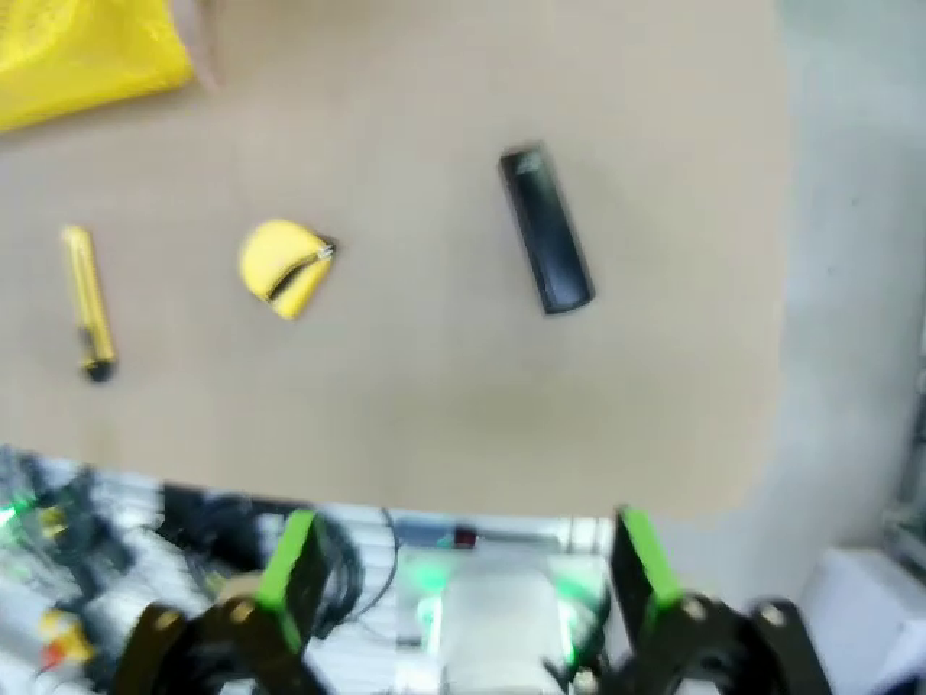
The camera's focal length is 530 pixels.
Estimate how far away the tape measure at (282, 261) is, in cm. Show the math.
Actual span ≈ 6.3 cm
Opposite edges: (258, 299), (306, 226)
Apparent span = √((306 − 258)² + (299 − 226)²) = 87 px
Distance from the camera = focal length × actual span ÷ apparent span = 530 × 6.3 ÷ 87 = 38.4 cm
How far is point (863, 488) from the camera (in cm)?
137.2
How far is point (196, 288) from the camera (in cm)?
38.2
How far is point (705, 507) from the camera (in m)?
0.408
